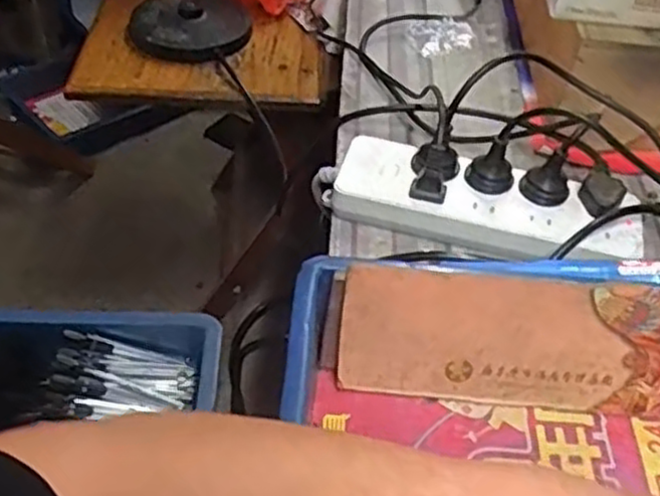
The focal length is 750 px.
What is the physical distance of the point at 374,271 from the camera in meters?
0.429

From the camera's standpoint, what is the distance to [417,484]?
0.932ft

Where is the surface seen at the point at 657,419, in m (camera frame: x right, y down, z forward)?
(0.199, 0.104, 0.454)

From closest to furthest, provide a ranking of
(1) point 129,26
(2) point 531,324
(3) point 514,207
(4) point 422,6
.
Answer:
(2) point 531,324 → (3) point 514,207 → (4) point 422,6 → (1) point 129,26

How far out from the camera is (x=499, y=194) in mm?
556

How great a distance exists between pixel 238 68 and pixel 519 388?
0.542 metres

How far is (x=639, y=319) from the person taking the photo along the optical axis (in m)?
0.430

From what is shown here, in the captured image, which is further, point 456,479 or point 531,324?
point 531,324

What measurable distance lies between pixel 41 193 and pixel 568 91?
3.868ft

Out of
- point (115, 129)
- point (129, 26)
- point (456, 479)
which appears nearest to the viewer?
point (456, 479)

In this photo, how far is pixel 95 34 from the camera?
878mm

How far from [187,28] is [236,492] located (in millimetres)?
719

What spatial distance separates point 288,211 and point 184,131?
22.99 inches

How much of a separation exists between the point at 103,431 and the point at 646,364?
32.2 centimetres

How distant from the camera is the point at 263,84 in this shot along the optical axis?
0.847 meters

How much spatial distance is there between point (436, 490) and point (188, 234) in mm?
1175

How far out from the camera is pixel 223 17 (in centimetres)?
88.1

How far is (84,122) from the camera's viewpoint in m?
1.495

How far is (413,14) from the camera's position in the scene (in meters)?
0.765

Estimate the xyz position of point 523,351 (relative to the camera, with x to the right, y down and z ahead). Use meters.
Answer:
(0.115, 0.061, 0.443)

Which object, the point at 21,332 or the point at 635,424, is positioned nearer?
the point at 635,424

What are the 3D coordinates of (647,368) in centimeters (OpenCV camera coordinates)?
(18.8, 7.1, 44.3)

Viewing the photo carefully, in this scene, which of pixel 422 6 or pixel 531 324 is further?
pixel 422 6
